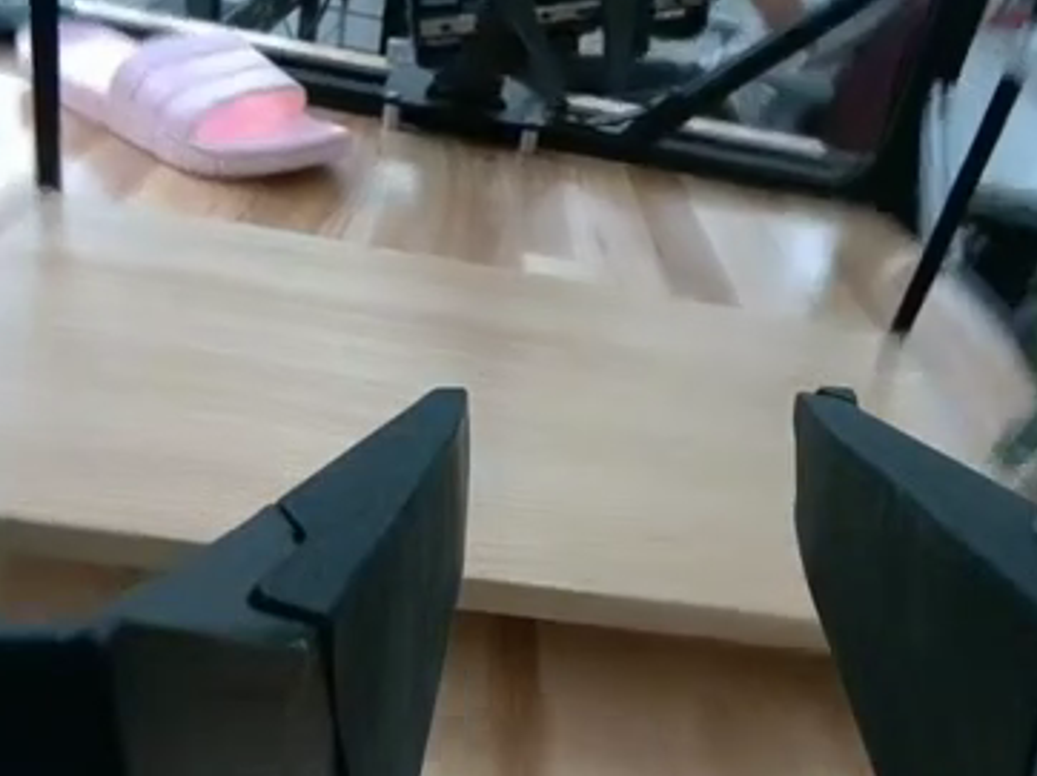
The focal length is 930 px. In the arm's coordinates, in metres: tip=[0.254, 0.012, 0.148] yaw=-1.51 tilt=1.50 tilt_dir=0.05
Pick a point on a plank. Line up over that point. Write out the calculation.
Plank: pixel (356, 388)
Going straight down, the gripper lands: below the picture
Offset right in the picture: about -0.054 m
Offset up in the picture: about 0.185 m
Picture right, in the arm's axes = (cos(yaw), sin(yaw)) = (cos(-1.51), sin(-1.51)) = (0.061, -0.998)
Picture up, in the arm's axes = (-sin(yaw), cos(yaw)) = (0.998, 0.061)
Move = offset right * picture right + offset up * picture up = -0.054 * (0.061, -0.998) + 0.185 * (0.998, 0.061) = (0.181, 0.065) m
Goal = tip + move = (0.254, 0.012) + (0.181, 0.065) = (0.435, 0.077) m
Distance to move = sqrt(0.181^2 + 0.065^2) = 0.192 m
Lined up to begin with (within 0.02 m)? 0.192 >= 0.02, so no
